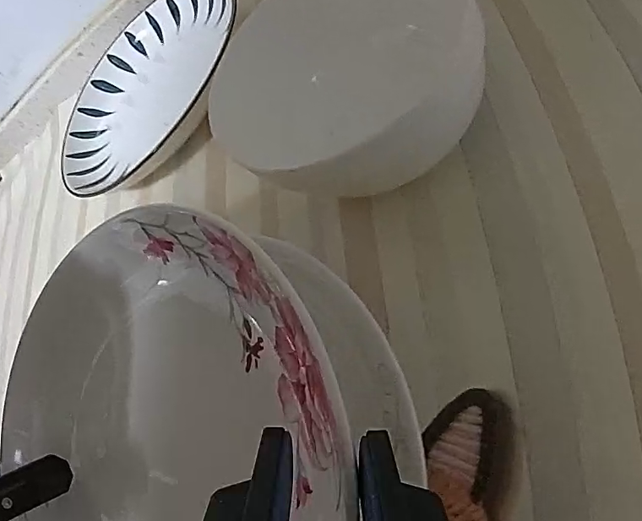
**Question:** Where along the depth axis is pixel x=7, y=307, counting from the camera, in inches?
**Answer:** Approximately 15.2 in.

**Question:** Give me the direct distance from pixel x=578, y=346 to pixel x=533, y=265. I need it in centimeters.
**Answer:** Approximately 3.1 cm.

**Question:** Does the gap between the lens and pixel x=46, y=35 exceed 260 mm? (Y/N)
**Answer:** Y.

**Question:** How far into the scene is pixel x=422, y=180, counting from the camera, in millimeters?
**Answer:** Approximately 195 mm.

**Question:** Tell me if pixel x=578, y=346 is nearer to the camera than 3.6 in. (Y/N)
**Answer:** N.

